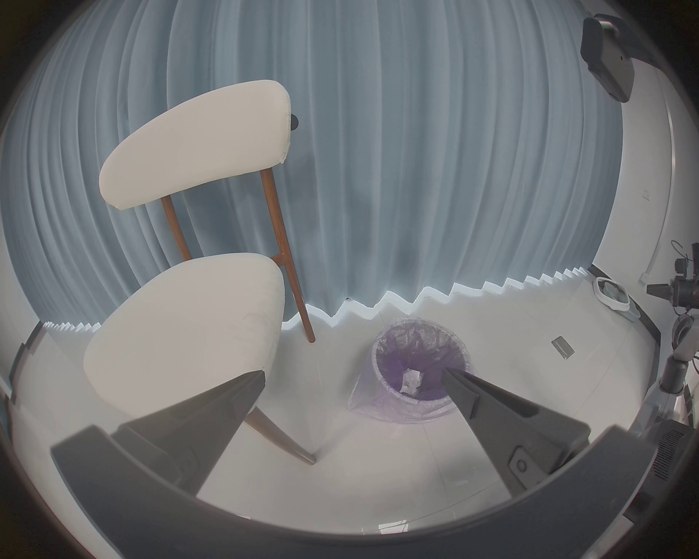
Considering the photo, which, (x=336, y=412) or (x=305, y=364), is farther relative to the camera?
(x=305, y=364)

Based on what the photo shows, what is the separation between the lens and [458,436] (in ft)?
1.303

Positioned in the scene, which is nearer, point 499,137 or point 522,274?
point 499,137

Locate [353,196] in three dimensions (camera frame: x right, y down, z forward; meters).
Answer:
(0.015, -0.281, 0.597)

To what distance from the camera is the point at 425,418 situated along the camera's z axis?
1.098ft

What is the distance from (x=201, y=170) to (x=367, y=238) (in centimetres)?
52.2

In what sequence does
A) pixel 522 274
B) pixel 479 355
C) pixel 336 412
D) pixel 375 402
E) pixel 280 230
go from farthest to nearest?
pixel 522 274 > pixel 479 355 > pixel 336 412 > pixel 280 230 > pixel 375 402

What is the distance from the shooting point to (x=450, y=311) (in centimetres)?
83.4

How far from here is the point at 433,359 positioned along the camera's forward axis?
446mm

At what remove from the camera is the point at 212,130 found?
0.806ft

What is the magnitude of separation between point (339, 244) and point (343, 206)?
140 millimetres

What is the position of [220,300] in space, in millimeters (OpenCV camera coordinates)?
(-204, 31, 261)

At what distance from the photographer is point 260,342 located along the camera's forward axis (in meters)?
0.203

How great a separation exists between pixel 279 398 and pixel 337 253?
55.2cm

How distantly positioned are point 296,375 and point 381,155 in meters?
0.760

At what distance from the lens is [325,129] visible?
1.435ft

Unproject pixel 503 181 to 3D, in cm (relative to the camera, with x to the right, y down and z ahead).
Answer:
(64.5, -41.2, 58.8)

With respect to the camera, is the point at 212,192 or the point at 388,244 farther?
the point at 388,244

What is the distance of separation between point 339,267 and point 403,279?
11.65 inches

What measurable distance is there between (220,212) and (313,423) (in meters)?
0.730

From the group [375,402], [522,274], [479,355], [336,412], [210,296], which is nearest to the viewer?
[210,296]

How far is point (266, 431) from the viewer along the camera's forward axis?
219mm

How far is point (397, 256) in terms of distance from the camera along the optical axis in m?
0.793
